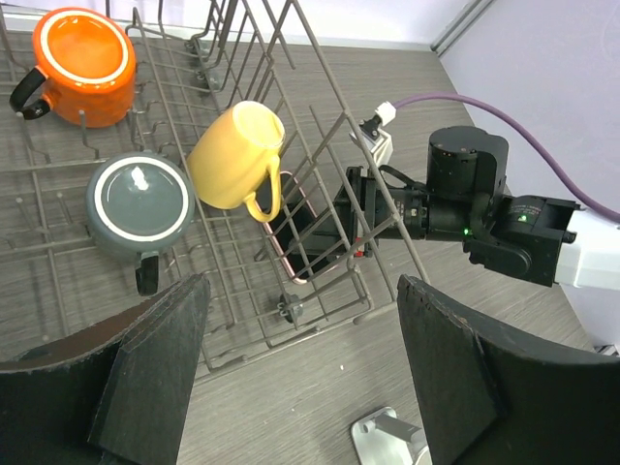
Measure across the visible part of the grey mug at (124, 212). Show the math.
True size ≈ 7.6 cm
Edge pixels: (86, 193), (177, 239)
Apparent size = √((177 − 86)² + (239 − 193)²) = 102 px
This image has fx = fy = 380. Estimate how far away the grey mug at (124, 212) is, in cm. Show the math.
Distance = focal length × true size / apparent size = 380 × 7.6 / 102 = 28.3 cm
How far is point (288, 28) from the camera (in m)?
0.658
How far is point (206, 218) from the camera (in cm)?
46.1
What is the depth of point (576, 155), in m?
0.697
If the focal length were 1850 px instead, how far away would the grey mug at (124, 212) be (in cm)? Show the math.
Distance = focal length × true size / apparent size = 1850 × 7.6 / 102 = 137.8 cm
